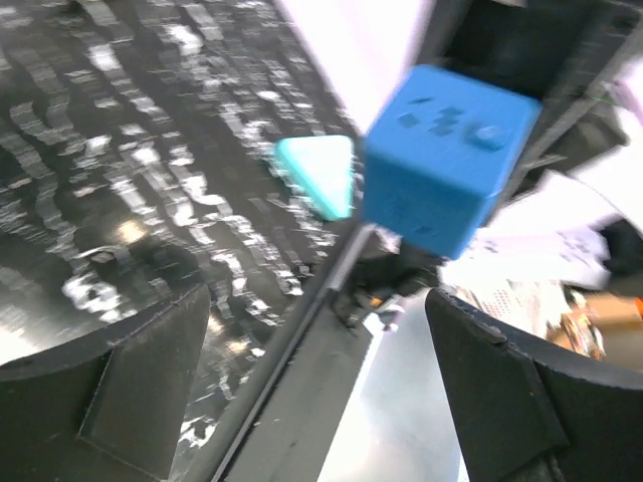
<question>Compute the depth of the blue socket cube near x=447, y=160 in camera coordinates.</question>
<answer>around 15.6 cm</answer>
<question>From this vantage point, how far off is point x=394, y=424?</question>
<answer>around 62.3 cm</answer>
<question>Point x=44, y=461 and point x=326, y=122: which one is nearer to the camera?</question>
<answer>point x=44, y=461</answer>
